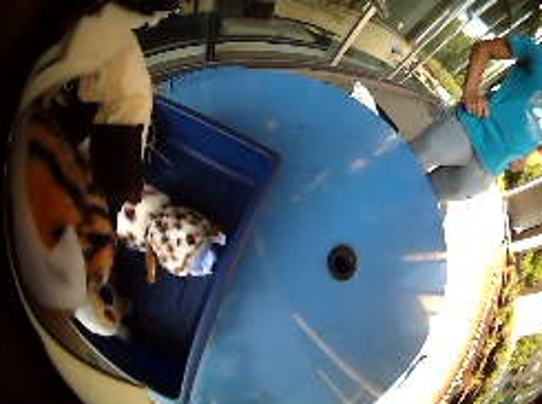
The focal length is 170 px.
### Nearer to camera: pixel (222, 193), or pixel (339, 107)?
Pixel (222, 193).

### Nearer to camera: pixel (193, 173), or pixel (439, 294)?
Pixel (193, 173).

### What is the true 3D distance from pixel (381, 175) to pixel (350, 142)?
Approx. 130 millimetres.

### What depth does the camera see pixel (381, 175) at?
Approx. 394 millimetres.

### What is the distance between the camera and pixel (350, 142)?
Approx. 397 millimetres.

